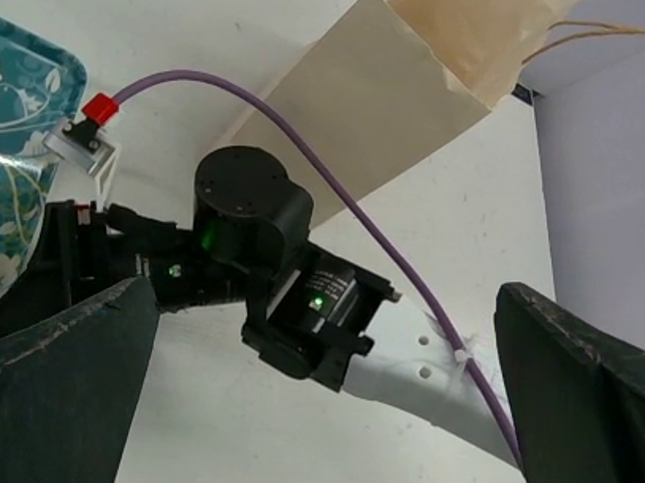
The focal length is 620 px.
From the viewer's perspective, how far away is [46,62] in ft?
1.82

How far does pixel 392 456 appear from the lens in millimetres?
686

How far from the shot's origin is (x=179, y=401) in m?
0.56

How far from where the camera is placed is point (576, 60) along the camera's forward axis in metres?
1.03

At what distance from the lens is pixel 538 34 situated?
51.1 cm

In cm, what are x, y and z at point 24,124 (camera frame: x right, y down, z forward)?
(-25.2, -10.0, 53.0)

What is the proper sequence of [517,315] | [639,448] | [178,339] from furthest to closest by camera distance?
[178,339], [517,315], [639,448]

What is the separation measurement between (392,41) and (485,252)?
20.99 inches

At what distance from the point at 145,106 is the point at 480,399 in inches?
16.50

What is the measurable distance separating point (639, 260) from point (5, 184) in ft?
2.78

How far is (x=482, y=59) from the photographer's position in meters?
0.48

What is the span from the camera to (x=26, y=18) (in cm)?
55.6

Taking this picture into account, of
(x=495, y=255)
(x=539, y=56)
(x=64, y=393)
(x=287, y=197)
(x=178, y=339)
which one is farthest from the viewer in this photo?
(x=539, y=56)

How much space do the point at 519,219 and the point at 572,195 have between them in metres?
0.15

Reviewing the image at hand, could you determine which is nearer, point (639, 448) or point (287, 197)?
point (639, 448)

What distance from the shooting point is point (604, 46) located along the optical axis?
988mm

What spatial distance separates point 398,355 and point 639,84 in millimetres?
819

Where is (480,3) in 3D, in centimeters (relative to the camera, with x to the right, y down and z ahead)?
(12.7, -19.0, 48.5)

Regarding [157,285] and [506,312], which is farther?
[157,285]

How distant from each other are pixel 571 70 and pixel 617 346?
1077 mm

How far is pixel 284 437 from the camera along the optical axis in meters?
0.61

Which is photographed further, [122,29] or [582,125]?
[582,125]

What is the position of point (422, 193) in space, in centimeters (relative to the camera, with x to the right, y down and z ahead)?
(13.5, -6.4, 83.2)
